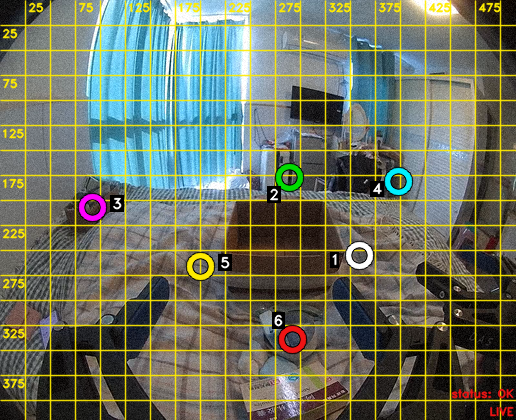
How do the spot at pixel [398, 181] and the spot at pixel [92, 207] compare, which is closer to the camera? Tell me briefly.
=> The spot at pixel [92, 207], it seems.
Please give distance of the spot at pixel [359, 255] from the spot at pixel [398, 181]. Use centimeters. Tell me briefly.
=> My estimate is 271.9 centimeters.
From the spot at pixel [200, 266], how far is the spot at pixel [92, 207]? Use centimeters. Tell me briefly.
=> I'd say 48.1 centimeters.
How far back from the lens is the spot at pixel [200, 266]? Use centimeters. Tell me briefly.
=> Looks like 40.0 centimeters.
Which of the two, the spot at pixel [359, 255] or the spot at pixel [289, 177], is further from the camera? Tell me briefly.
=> It would be the spot at pixel [289, 177].
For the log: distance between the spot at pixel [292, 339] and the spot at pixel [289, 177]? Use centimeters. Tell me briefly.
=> Around 211.0 centimeters, point to point.
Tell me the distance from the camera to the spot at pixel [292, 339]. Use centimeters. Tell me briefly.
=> Depth: 25.0 centimeters.
